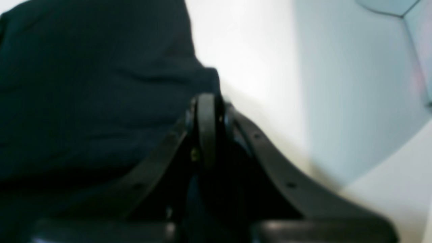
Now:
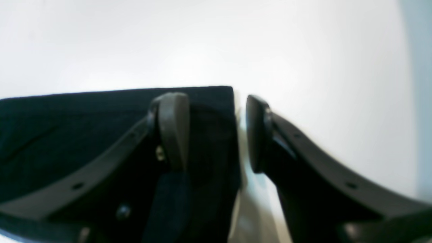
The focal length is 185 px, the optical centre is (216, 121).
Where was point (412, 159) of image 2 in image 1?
[303, 116]
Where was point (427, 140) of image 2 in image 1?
[311, 103]
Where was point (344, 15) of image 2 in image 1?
[254, 24]
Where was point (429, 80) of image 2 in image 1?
[310, 64]
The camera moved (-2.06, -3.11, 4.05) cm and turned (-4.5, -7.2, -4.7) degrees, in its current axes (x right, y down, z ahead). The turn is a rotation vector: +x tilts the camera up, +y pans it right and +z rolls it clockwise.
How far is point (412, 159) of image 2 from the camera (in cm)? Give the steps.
Match in image 1: (303, 116)
Lens distortion: too large to triangulate
Depth by eye ≈ 10.5 cm
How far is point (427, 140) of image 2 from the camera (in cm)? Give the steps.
Match in image 1: (311, 103)
Lens distortion: too large to triangulate
Depth by eye ≈ 10.6 cm
